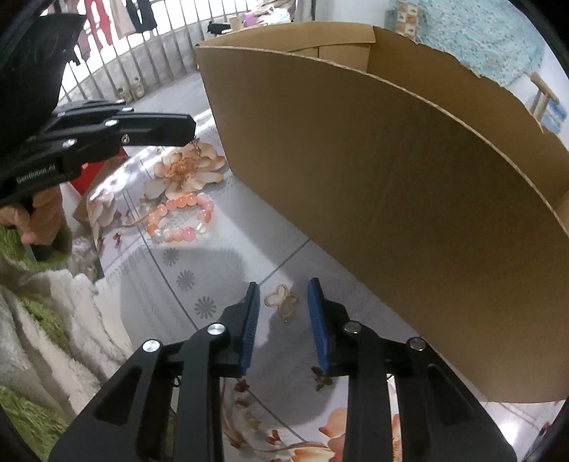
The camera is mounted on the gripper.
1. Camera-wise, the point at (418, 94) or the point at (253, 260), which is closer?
The point at (253, 260) is closer to the camera.
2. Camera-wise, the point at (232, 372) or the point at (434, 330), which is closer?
The point at (232, 372) is closer to the camera.
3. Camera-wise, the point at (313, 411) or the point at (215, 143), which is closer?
The point at (313, 411) is closer to the camera.
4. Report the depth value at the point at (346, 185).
7.8 centimetres.
